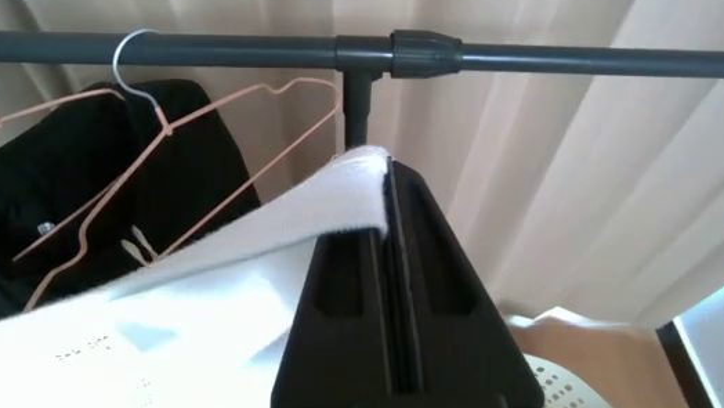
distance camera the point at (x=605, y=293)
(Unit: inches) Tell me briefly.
Measured from the camera, the point at (x=605, y=293) is 50 in away.
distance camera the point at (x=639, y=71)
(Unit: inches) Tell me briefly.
Measured from the camera, the point at (x=639, y=71) is 13 in away.
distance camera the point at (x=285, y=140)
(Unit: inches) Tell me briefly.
Measured from the camera, the point at (x=285, y=140) is 30 in away.
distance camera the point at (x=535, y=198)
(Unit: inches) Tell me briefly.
Measured from the camera, the point at (x=535, y=198) is 35 in away.
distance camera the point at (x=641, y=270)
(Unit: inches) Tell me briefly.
Measured from the camera, the point at (x=641, y=270) is 46 in away.
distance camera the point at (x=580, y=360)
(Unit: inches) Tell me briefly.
Measured from the camera, the point at (x=580, y=360) is 57 in away.
